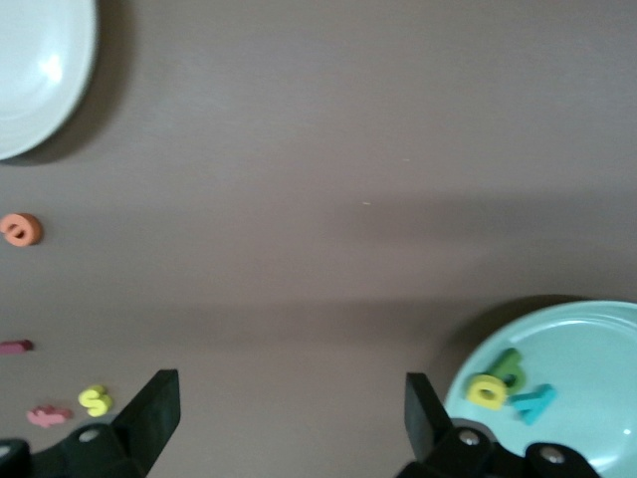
Q: Which one's further back, point column 406, row 423 or the green plate at pixel column 596, row 338? Answer in JSON.
A: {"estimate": "green plate at pixel column 596, row 338"}
Q: What's the range from the camera to point column 560, row 318 (inches)? Answer in JSON.
A: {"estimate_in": 10.5}
Q: Is the separation between point column 338, row 122 and the camera under 18 inches? Answer in JSON.
A: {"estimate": true}
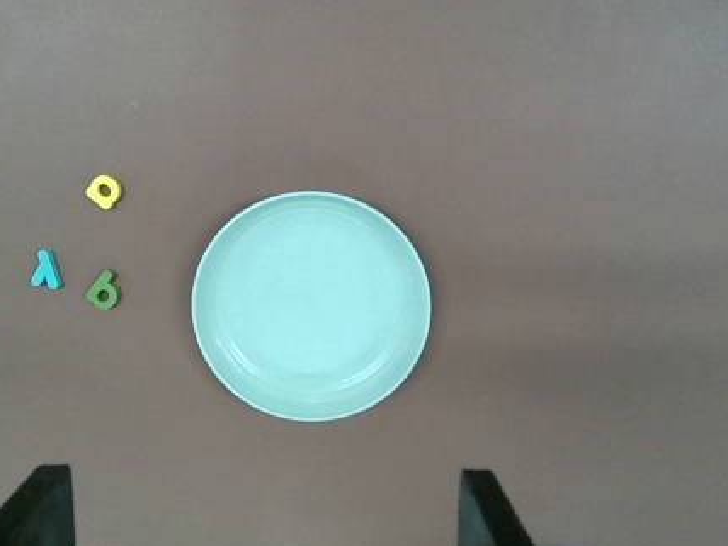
Q: What's the range from the camera to the green plate at pixel column 312, row 303 (inches)? Answer in JSON.
A: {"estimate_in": 22.3}
Q: Is the separation between point column 705, row 541 and the camera under 20 inches? Answer in JSON.
A: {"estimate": false}
